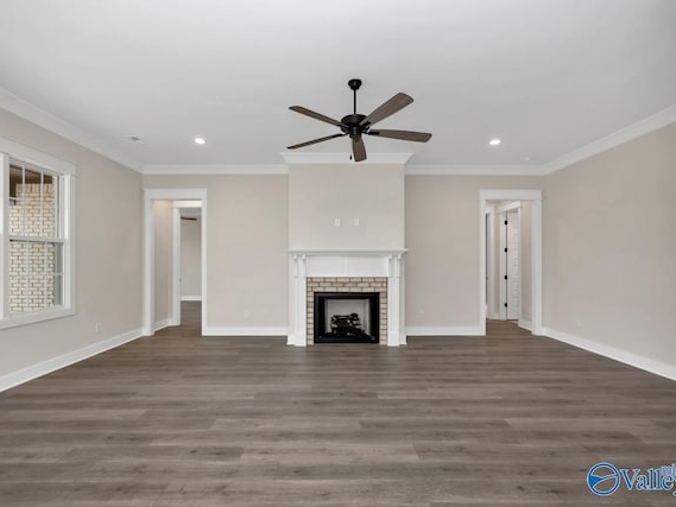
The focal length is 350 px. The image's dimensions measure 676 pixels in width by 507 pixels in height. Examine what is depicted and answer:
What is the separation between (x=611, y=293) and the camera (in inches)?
177

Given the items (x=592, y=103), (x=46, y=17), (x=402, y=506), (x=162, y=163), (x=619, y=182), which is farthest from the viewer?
(x=162, y=163)

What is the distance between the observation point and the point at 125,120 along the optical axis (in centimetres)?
382

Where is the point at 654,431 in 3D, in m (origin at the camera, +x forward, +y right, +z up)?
(2.55, 2.24, -1.27)

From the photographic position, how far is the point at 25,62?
267 cm

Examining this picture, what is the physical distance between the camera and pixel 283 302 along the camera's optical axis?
18.4 feet

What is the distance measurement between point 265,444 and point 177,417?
2.83ft

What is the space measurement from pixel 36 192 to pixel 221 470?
12.0ft

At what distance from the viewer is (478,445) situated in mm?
2331

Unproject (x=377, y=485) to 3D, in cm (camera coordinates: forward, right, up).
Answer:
(192, 21, -126)

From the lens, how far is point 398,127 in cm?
398

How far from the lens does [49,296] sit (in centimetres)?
387

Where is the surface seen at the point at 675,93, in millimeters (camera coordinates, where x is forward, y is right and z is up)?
(3289, 3090, 1471)

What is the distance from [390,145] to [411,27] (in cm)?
233

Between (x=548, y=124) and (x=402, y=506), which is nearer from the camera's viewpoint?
(x=402, y=506)

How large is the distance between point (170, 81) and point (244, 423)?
2860 millimetres

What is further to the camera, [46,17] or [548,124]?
[548,124]

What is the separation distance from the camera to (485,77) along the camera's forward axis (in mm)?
2963

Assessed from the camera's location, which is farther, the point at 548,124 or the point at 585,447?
the point at 548,124

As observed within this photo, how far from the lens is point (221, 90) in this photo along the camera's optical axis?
10.3ft

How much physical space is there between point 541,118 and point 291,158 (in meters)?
3.10

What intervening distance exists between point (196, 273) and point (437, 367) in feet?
28.9

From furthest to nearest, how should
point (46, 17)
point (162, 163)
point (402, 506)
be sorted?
point (162, 163) > point (46, 17) > point (402, 506)
